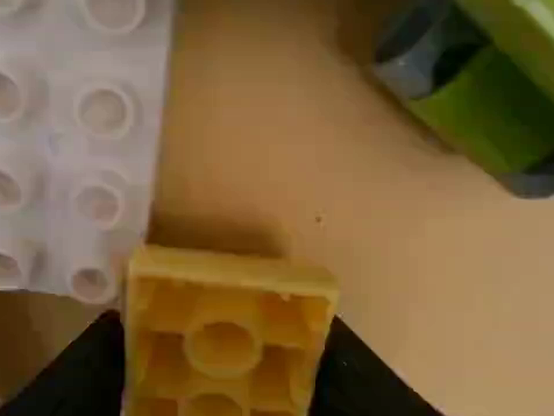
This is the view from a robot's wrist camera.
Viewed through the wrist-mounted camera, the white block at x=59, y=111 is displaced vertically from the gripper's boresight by 0.048 m up.
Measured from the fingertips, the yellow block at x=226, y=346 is 0.026 m away.
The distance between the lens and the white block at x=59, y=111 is 0.076 m.
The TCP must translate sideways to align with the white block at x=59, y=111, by 0.026 m to the left.
